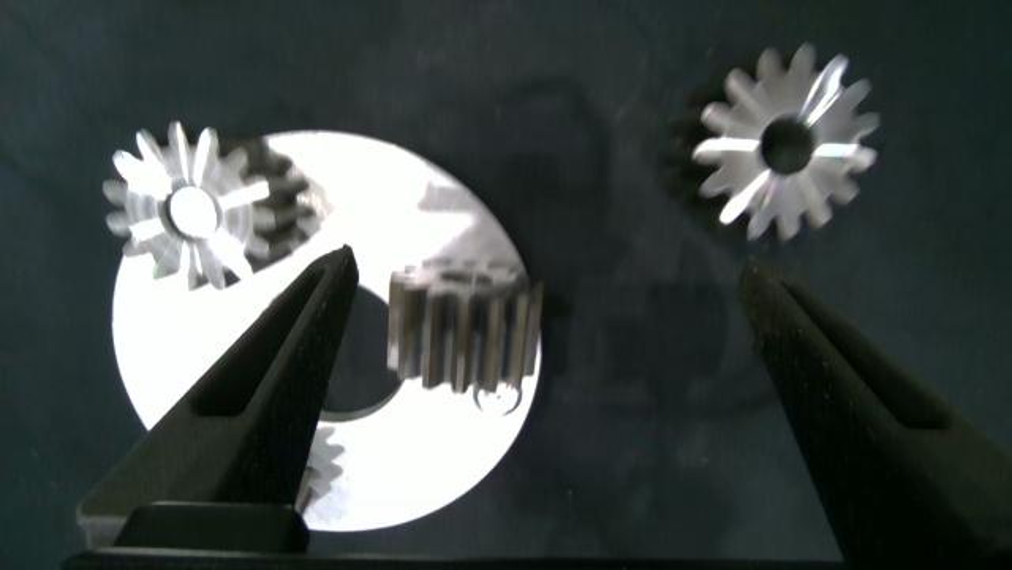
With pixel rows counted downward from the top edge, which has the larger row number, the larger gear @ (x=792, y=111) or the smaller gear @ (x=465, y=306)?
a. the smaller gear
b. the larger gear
a
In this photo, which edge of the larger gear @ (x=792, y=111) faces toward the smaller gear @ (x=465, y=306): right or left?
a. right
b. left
b
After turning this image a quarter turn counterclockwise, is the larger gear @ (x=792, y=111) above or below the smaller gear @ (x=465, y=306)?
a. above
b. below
a
